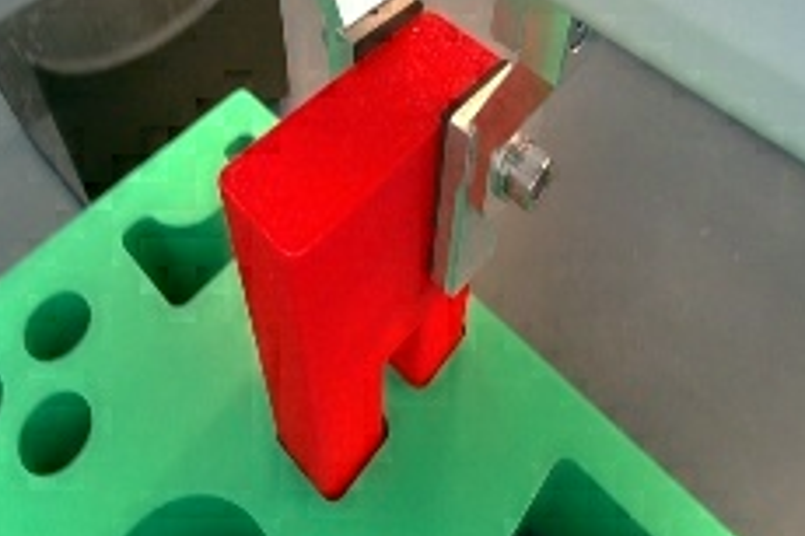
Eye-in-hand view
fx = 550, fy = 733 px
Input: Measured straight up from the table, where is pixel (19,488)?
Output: Pixel (19,488) is 49 mm above the table.
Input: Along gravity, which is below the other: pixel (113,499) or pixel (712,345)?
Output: The one that's lower is pixel (712,345).
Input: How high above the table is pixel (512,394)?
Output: Measured up from the table, pixel (512,394) is at 49 mm.
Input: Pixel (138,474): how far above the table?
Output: Pixel (138,474) is 49 mm above the table.
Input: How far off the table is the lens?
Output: The lens's height over the table is 205 mm.
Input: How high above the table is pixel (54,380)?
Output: Relative to the table, the height of pixel (54,380) is 49 mm.
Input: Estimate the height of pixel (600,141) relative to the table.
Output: Measured up from the table, pixel (600,141) is at 0 mm.
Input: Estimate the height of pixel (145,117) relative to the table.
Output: Pixel (145,117) is 34 mm above the table.
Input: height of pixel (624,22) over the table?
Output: Pixel (624,22) is 165 mm above the table.
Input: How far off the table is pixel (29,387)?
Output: Pixel (29,387) is 49 mm above the table.
